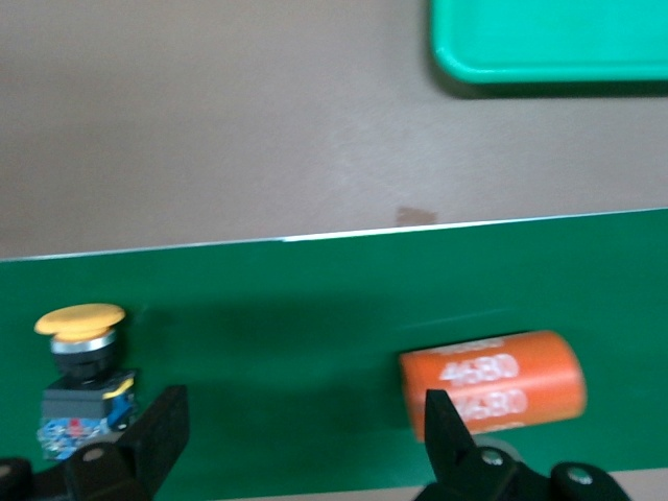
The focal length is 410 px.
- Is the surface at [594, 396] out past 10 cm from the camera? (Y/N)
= Y.
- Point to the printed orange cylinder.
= [491, 384]
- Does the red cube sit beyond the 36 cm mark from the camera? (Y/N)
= Not in frame.
